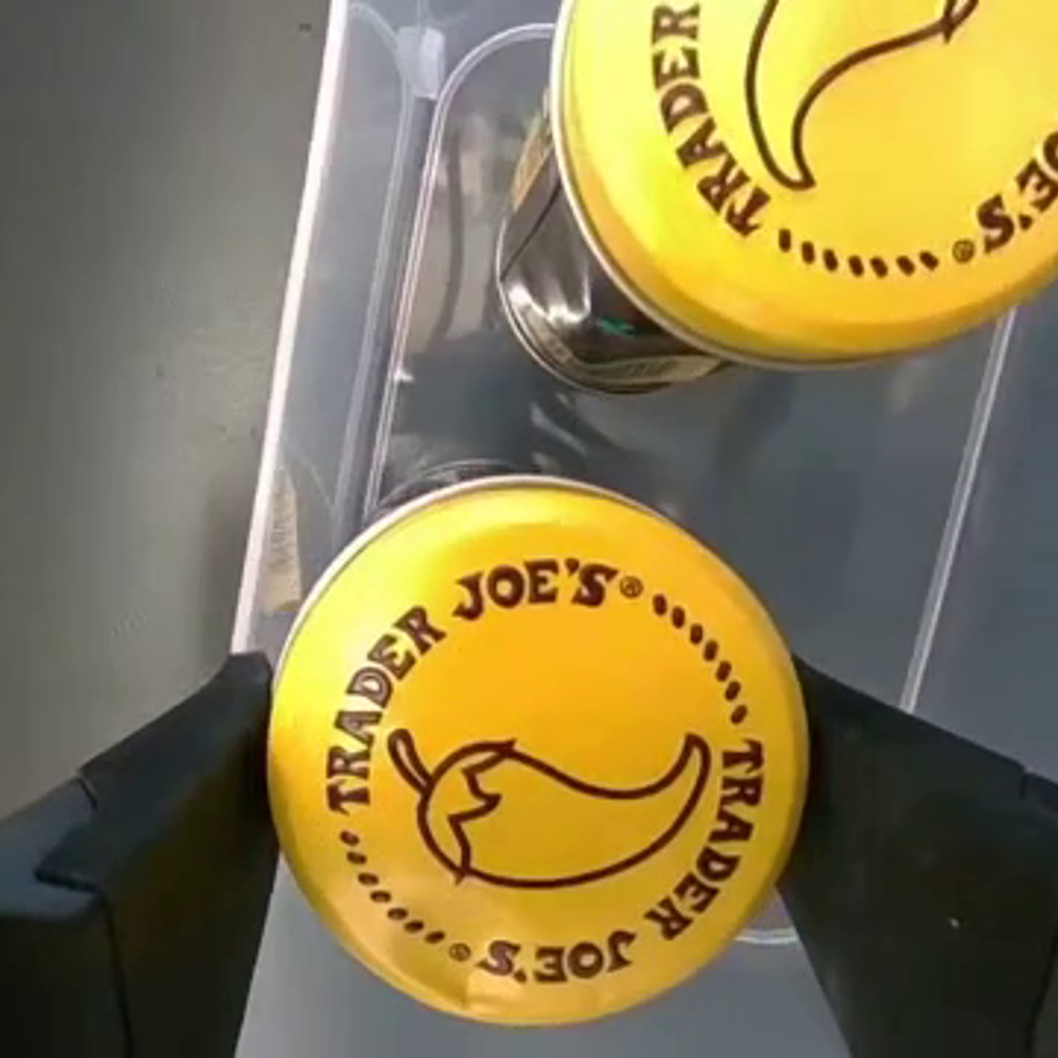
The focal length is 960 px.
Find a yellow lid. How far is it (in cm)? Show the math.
Pixel: (542, 721)
Opposite edges: (271, 750), (803, 750)
Span in the image = 803 − 271 = 532 px
Actual span ≈ 4.6 cm
Distance from the camera = focal length × actual span / span in the image = 960 × 4.6 / 532 = 8.3 cm
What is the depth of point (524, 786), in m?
0.081
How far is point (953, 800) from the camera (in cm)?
6.9
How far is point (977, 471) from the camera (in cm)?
19.1
